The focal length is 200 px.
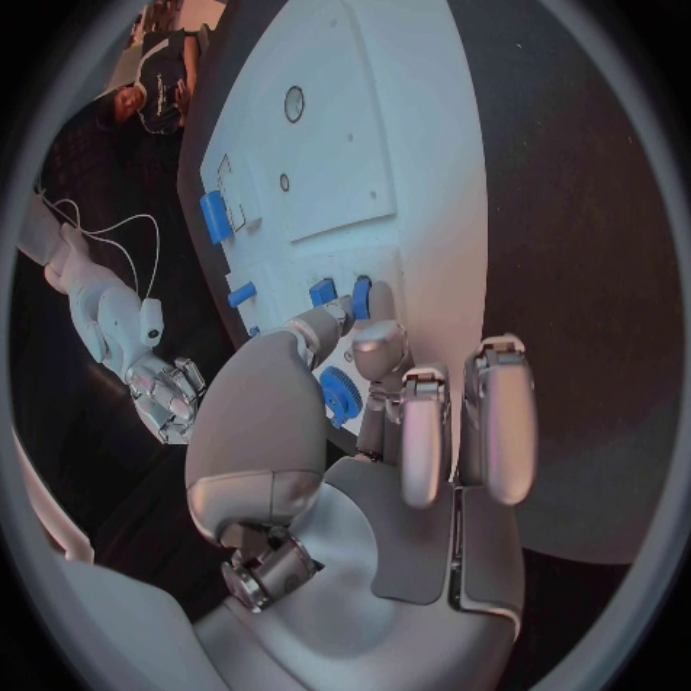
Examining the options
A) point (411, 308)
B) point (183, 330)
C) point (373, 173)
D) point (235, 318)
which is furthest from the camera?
point (183, 330)

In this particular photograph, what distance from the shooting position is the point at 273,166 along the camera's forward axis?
0.460ft

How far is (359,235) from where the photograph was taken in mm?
132

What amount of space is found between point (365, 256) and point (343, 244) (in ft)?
0.08

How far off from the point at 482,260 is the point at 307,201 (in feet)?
0.41

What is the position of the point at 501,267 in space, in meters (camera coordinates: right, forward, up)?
(0.084, 0.084, 0.034)

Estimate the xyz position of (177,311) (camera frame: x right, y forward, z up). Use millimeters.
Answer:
(-698, 647, 114)

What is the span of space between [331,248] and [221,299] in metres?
0.48

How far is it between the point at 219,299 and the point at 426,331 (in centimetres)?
56.2

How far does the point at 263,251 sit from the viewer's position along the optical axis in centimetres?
22.3

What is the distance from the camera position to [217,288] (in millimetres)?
468

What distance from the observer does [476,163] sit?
0.07 meters

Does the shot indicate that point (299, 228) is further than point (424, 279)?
Yes

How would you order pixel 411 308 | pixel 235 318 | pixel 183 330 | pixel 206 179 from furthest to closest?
pixel 183 330 > pixel 235 318 > pixel 206 179 > pixel 411 308

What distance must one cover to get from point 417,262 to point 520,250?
6.1 cm

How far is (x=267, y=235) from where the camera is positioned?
0.658 ft

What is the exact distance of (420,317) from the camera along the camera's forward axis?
0.432ft

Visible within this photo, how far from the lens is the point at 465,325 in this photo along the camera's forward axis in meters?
0.11

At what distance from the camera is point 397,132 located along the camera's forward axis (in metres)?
0.08

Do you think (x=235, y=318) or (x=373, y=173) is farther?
(x=235, y=318)

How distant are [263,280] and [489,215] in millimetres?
246

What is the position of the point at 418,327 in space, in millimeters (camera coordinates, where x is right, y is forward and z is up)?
(53, 136, 11)
